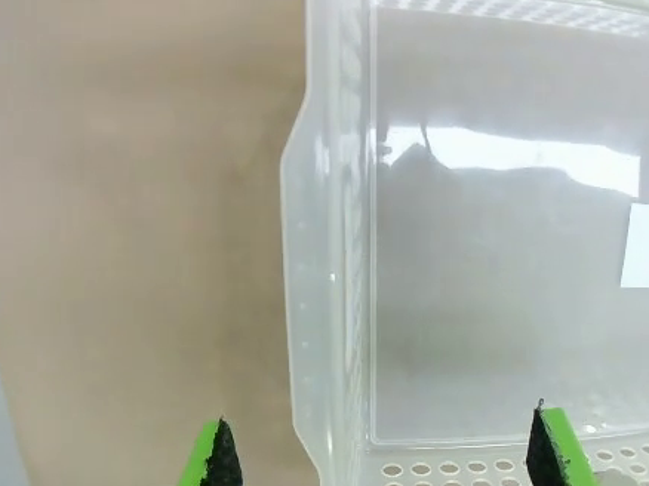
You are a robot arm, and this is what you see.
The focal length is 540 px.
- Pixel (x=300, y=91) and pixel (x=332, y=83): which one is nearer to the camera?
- Pixel (x=332, y=83) is nearer the lens.
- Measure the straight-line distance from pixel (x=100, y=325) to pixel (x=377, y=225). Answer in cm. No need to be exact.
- Close to 12 cm.
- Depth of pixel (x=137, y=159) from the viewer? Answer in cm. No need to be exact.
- Approximately 20 cm.
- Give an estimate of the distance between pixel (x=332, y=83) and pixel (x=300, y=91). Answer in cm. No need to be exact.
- I get 7 cm.
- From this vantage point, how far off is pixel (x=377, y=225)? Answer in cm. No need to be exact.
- 20 cm or so.
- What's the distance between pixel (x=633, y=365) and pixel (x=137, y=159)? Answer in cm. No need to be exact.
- 23 cm
